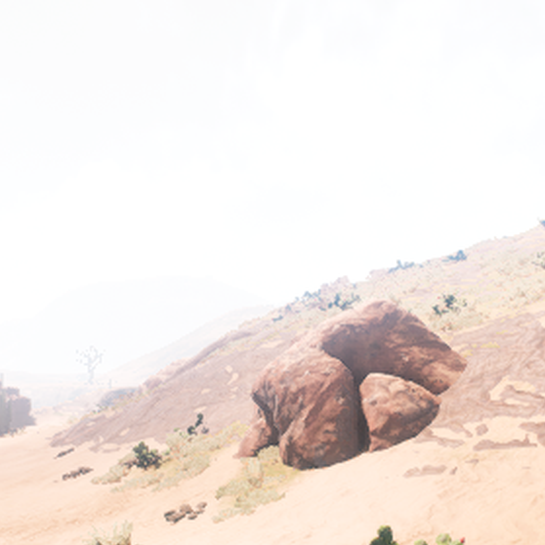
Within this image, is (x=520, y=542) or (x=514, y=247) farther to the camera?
(x=514, y=247)

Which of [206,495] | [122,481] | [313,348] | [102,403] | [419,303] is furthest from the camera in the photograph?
[102,403]

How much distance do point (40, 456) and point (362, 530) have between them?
16837 millimetres

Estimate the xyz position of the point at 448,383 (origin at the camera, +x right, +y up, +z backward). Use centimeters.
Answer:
(309, -200, -1062)

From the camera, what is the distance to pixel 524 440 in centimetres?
797

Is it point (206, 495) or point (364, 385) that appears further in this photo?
point (364, 385)

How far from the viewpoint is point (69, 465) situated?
15.5m

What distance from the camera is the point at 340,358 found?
36.2ft

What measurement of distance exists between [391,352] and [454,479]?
3.61 m

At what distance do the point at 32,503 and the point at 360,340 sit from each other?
694 cm

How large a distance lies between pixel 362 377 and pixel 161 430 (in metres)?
6.82

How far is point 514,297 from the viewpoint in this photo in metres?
14.4

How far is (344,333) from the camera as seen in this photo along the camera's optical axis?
11.1 meters

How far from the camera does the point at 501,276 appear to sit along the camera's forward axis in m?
17.6

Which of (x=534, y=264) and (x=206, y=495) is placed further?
(x=534, y=264)

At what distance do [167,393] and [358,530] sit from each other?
12.6 meters

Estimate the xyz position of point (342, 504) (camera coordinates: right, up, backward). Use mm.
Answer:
(904, -3000, -7582)

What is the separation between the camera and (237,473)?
10309mm

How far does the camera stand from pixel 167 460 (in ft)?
41.5

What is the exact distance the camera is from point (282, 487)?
29.5 feet

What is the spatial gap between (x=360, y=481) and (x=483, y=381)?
317 centimetres

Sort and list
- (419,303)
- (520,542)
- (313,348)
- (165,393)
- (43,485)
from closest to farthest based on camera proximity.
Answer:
(520,542), (313,348), (43,485), (419,303), (165,393)

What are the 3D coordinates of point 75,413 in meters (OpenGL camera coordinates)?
(-20.05, -14.80, -63.38)
